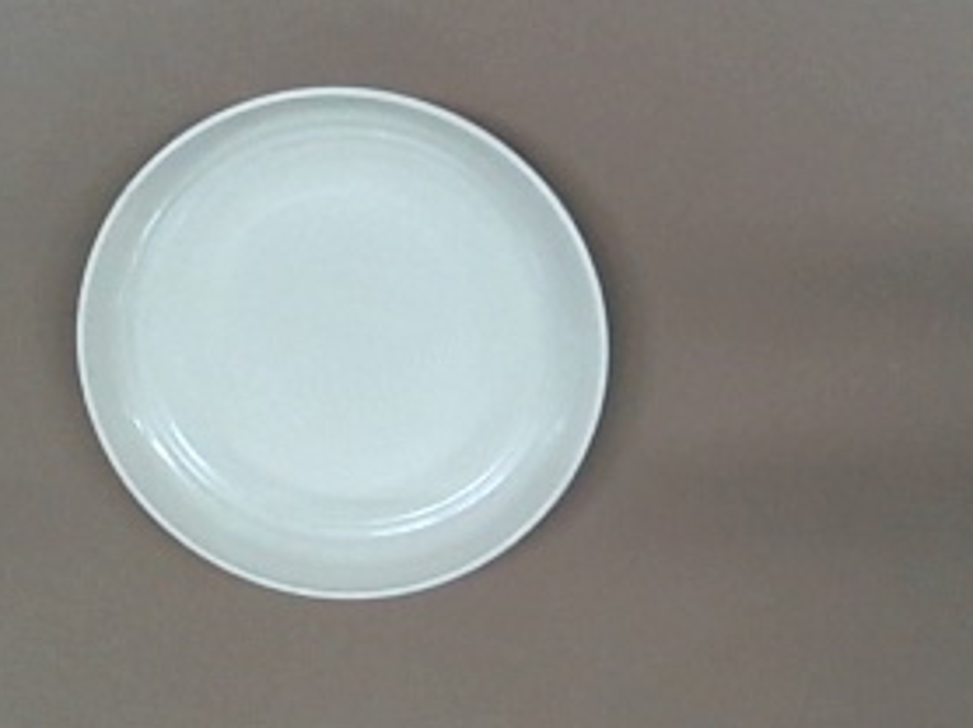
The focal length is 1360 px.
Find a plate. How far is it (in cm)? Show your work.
Location: (337, 306)
Opposite edges: (78, 343), (607, 343)
Span in the image = 607 − 78 = 529 px
True span ≈ 20.0 cm
Depth = focal length × true span / span in the image = 1360 × 20.0 / 529 = 51.4 cm
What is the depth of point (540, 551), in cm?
55.4
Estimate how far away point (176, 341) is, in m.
0.528
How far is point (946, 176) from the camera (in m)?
0.515
